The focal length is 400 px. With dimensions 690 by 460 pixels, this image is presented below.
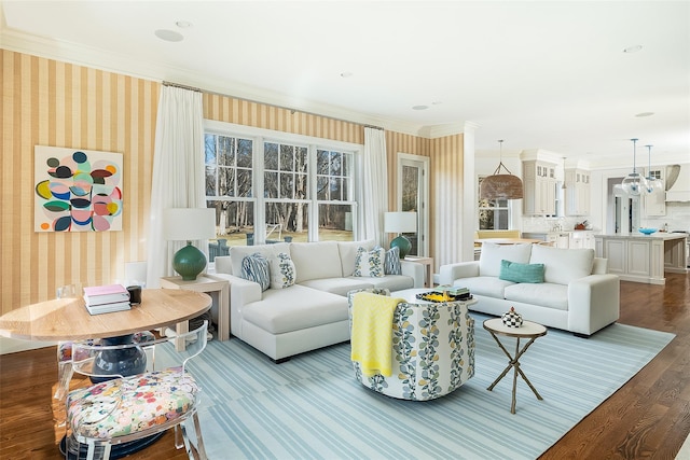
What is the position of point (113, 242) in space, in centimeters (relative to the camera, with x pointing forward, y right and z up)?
(406, -232, -13)

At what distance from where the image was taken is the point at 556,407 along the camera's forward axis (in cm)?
262

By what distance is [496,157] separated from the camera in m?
9.60

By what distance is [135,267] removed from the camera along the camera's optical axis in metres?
4.16

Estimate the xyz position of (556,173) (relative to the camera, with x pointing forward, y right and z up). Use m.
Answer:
(10.39, 5.44, 1.44)

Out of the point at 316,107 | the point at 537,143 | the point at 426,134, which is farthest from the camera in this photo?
the point at 537,143

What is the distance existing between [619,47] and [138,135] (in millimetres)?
4692

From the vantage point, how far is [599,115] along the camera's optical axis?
620 centimetres

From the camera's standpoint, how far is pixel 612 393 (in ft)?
9.32

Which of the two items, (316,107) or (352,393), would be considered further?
(316,107)

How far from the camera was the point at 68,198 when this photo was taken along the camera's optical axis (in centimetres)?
380

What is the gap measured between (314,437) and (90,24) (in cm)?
360

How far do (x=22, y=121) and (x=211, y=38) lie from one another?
1.83 metres

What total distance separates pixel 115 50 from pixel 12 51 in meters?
0.80

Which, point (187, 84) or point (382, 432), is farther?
point (187, 84)

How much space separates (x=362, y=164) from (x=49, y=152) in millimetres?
3930

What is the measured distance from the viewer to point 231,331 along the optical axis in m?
4.02

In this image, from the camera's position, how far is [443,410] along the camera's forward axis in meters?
2.58

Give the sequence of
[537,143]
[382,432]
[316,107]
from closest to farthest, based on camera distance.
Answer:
1. [382,432]
2. [316,107]
3. [537,143]

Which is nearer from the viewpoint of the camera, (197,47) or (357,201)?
(197,47)

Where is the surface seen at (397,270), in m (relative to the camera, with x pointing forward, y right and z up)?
(5.39, 0.70, -0.55)

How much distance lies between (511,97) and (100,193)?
4930 millimetres

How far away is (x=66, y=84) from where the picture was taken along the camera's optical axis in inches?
149
